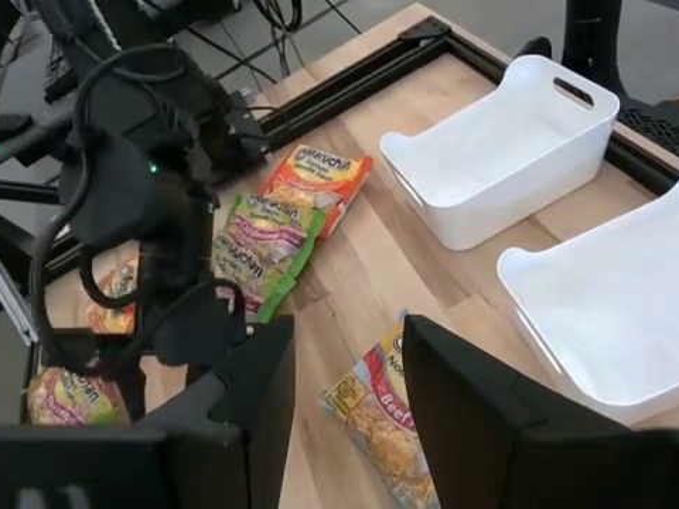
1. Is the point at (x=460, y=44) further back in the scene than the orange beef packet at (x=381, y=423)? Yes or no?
yes
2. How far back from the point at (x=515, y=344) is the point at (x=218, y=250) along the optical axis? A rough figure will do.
0.11 metres
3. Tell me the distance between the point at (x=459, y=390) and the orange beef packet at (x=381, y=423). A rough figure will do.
0.31 metres
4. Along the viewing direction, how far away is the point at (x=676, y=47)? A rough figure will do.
1.75 metres
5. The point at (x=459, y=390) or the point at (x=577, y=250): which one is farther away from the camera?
the point at (x=577, y=250)
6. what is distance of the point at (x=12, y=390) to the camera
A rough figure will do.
0.65 metres
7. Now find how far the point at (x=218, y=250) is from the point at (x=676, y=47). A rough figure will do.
1.99 metres
